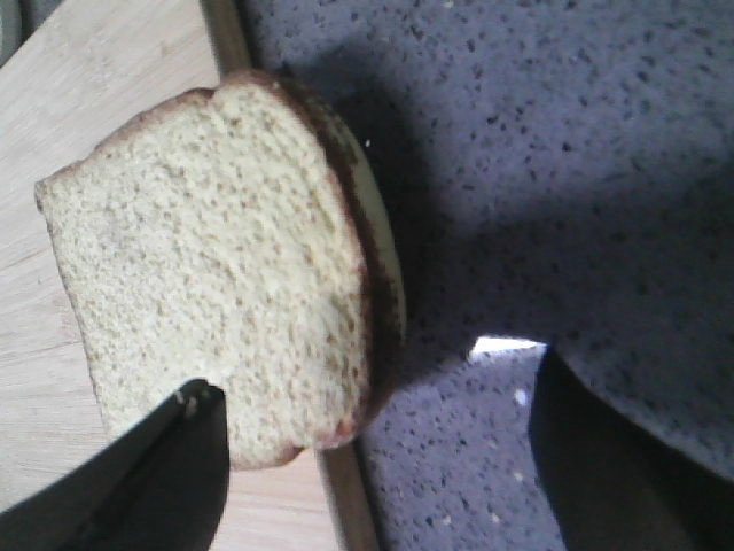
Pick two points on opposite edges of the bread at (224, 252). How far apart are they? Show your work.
Real span: about 10.8 cm
Endpoints: (177, 96), (287, 460)
Apparent span = sqrt((287 - 177)^2 + (460 - 96)^2) = 380 px
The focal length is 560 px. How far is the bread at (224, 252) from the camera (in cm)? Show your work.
Depth = focal length * real span / apparent span = 560 * 10.8 / 380 = 15.9 cm
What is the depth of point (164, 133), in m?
0.168
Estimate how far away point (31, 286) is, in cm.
27.7
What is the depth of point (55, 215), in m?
0.214
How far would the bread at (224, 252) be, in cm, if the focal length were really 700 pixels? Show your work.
Depth = focal length * real span / apparent span = 700 * 10.8 / 380 = 19.9 cm
